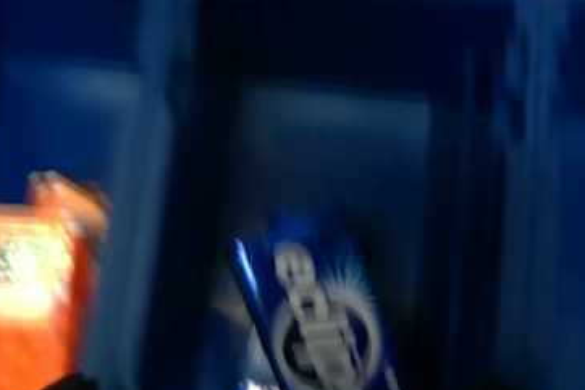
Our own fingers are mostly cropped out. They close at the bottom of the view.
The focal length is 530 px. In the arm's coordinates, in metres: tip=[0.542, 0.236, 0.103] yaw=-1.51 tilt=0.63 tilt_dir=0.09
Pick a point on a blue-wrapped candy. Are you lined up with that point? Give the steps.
Blue-wrapped candy: at (319, 347)
Where the gripper would land if it went straight down: (297, 346)
Gap right in the picture ~ 0.007 m
Gap up in the picture ~ 0.000 m
Picture right, in the arm's axes = (cos(yaw), sin(yaw)) = (cos(-1.51), sin(-1.51)) = (0.061, -0.998)
Picture up, in the arm's axes = (-sin(yaw), cos(yaw)) = (0.998, 0.061)
Move = gap right * picture right + gap up * picture up = 0.007 * (0.061, -0.998) + 0.000 * (0.998, 0.061) = (0.000, -0.007) m
Goal = tip + move = (0.542, 0.236) + (0.000, -0.007) = (0.542, 0.229) m
Distance to move = sqrt(0.000**2 + (-0.007)**2) = 0.007 m
Lined up (within 0.02 m)? 0.007 < 0.02, so yes
